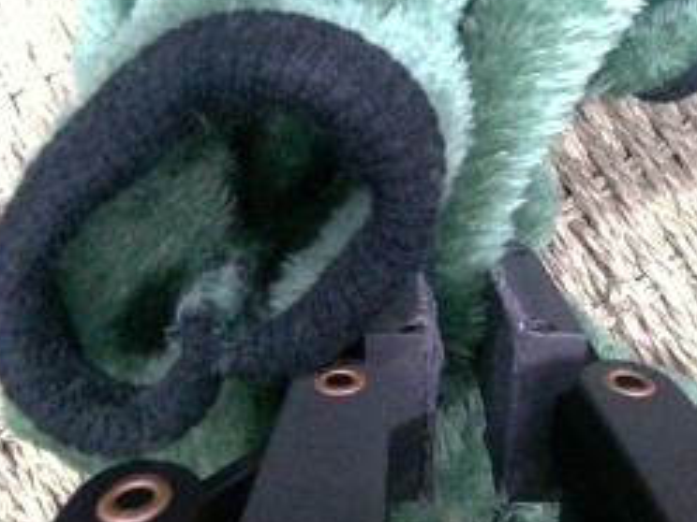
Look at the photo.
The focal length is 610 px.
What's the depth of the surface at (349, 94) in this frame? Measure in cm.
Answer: Relative to the camera, the surface at (349, 94) sits at a depth of 6.6 cm.
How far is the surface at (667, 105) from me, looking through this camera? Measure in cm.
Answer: From where the picture was taken, the surface at (667, 105) is about 14.2 cm away.
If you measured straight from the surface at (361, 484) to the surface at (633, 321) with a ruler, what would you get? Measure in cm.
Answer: From the surface at (361, 484) to the surface at (633, 321) it is 10.4 cm.
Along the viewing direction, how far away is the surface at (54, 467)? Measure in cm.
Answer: From where the picture was taken, the surface at (54, 467) is about 14.4 cm away.
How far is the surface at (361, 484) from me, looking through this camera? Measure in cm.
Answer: From where the picture was taken, the surface at (361, 484) is about 5.6 cm away.
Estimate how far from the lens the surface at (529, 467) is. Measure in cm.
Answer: The depth of the surface at (529, 467) is 7.7 cm.
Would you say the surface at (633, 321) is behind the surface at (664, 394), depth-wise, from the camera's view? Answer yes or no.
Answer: Yes.
